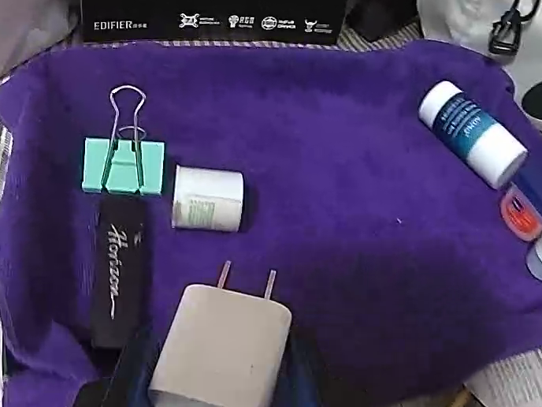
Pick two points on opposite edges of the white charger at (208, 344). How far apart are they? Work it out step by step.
Actual size ≈ 2.6 cm
Edges: (167, 334), (281, 362)
Size in the image = √((281 − 167)² + (362 − 334)²) = 117 px
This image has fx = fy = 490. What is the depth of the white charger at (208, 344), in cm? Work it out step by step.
Depth = focal length × actual size / size in the image = 490 × 2.6 / 117 = 10.9 cm
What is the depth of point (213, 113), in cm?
29.2
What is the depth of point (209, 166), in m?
0.266
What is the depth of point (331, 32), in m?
0.374
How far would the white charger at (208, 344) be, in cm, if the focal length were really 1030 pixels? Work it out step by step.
Depth = focal length × actual size / size in the image = 1030 × 2.6 / 117 = 22.9 cm
